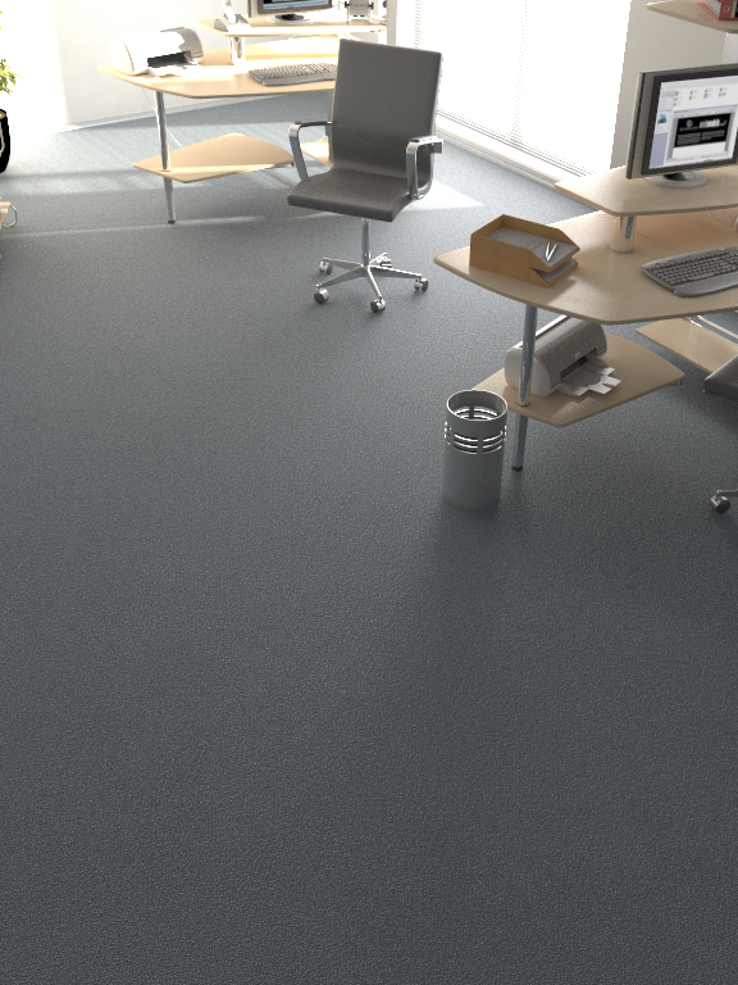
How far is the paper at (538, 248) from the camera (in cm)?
389.7
